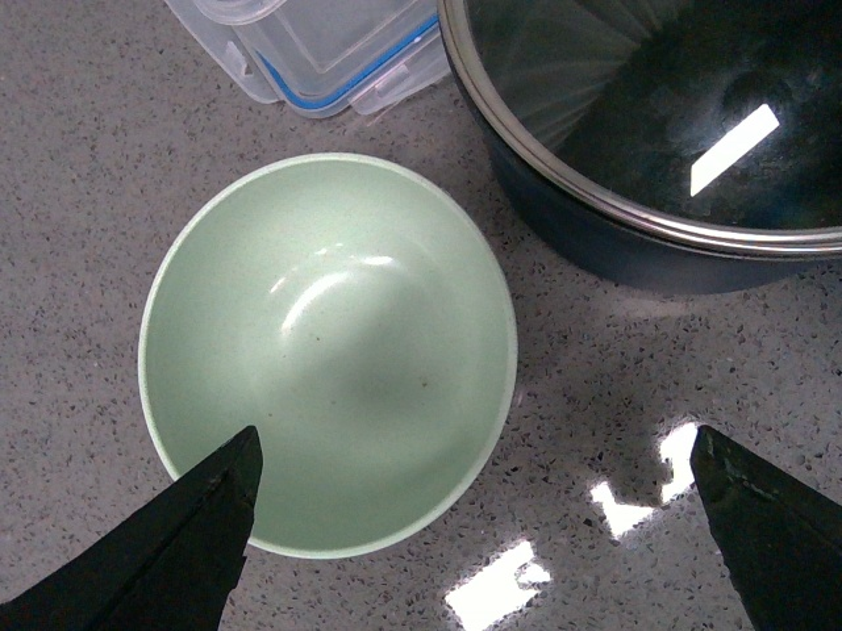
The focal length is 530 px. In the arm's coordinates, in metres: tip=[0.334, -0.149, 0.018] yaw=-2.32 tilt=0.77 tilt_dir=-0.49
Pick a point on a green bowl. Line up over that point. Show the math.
Green bowl: pixel (329, 305)
Spot straight below the gripper: (492, 438)
Error right in the picture ≈ -0.077 m
Error up in the picture ≈ 0.056 m
Picture right, in the arm's axes = (cos(yaw), sin(yaw)) = (cos(-2.32), sin(-2.32)) = (-0.681, -0.732)
Picture up, in the arm's axes = (-sin(yaw), cos(yaw)) = (0.732, -0.681)
Move = error right × picture right + error up × picture up = -0.077 × (-0.681, -0.732) + 0.056 × (0.732, -0.681) = (0.093, 0.018) m
Target = tip + move = (0.334, -0.149) + (0.093, 0.018) = (0.427, -0.131) m
Distance to move = √(0.093² + 0.018²) = 0.095 m
Lined up already (within 0.02 m)? 0.095 ≥ 0.02, so no
